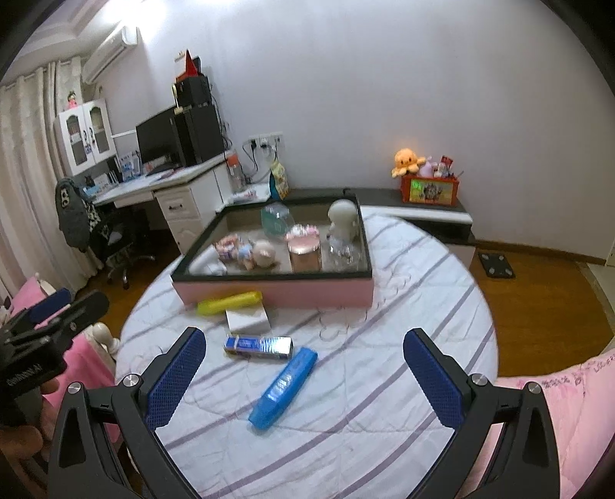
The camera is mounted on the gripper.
<question>does the spot at x=343, y=241 exceed 30 cm in distance from the camera
Write 1 for yes and 0 for no.</question>
<answer>1</answer>
<question>Does the spot at x=342, y=93 sit beyond the 50 cm mark from the camera? Write 1 for yes and 0 for no.</question>
<answer>1</answer>
<question>Where along the depth axis is the spot at x=431, y=132, counting from the camera? Use cm.</question>
<answer>I'd estimate 108.5 cm.</answer>
